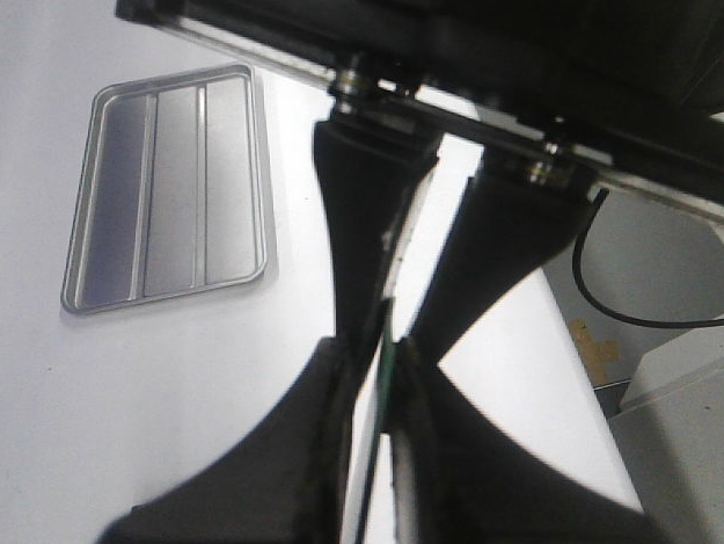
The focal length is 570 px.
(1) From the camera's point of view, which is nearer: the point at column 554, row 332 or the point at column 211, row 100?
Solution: the point at column 554, row 332
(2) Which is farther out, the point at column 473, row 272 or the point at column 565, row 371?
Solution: the point at column 565, row 371
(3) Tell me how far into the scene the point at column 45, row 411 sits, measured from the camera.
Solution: ~35.1 cm
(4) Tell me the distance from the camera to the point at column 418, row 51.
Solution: ~10.1 cm
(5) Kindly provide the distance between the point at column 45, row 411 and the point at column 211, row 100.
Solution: ~27.0 cm
